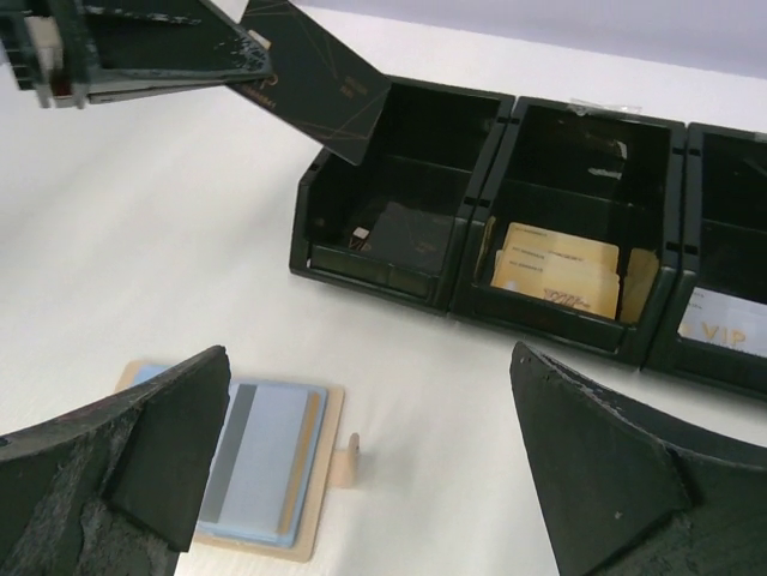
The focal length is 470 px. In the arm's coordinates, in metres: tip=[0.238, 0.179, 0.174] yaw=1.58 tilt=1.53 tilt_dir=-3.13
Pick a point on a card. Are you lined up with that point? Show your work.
Card: at (324, 89)
Spot straight below the gripper: (396, 492)
Error right in the picture: about -0.026 m
Error up in the picture: about 0.154 m
Picture right, in the arm's axes = (cos(yaw), sin(yaw)) = (cos(1.58), sin(1.58)) = (-0.009, 1.000)
Picture up, in the arm's axes = (-sin(yaw), cos(yaw)) = (-1.000, -0.009)
Move = error right * picture right + error up * picture up = -0.026 * (-0.009, 1.000) + 0.154 * (-1.000, -0.009) = (-0.154, -0.027) m
New position = tip + move = (0.238, 0.179) + (-0.154, -0.027) = (0.084, 0.152) m
Length of the move = sqrt((-0.154)^2 + (-0.027)^2) = 0.156 m
Lined up (within 0.02 m)? 0.156 >= 0.02, so no
